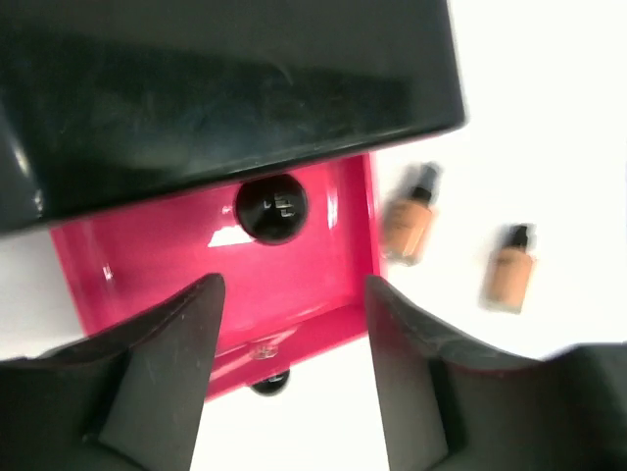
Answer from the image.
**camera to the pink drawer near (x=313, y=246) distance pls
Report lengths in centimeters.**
Approximately 26.1 cm.

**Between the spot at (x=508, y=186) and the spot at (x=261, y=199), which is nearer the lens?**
The spot at (x=261, y=199).

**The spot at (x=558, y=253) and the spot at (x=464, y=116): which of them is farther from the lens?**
The spot at (x=558, y=253).

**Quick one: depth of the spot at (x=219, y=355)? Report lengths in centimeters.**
Approximately 23.9 cm.

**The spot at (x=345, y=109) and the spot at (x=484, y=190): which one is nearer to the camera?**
The spot at (x=345, y=109).

